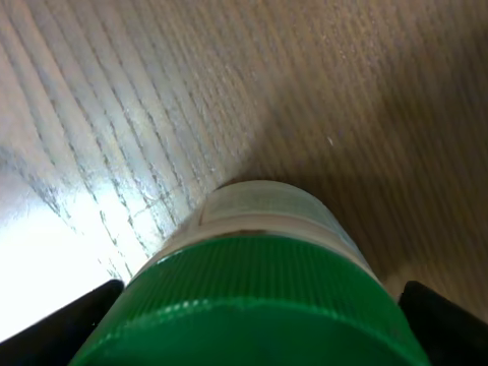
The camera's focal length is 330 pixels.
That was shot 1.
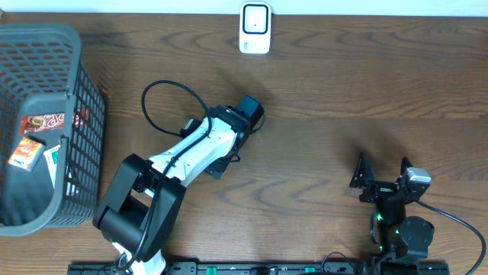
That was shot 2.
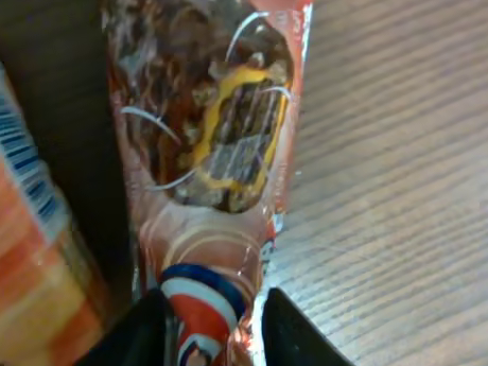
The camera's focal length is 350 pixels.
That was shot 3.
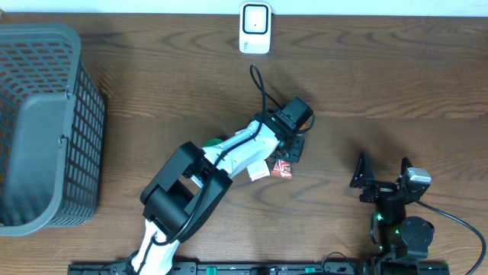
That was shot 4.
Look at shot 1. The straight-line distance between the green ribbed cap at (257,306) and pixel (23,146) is 0.117 m.
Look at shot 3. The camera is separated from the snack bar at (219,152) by 0.070 m.
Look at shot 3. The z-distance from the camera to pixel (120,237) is 0.089 m.
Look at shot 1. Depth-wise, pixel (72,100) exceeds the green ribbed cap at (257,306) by 0.067 m.
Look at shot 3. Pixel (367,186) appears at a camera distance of 0.111 m.
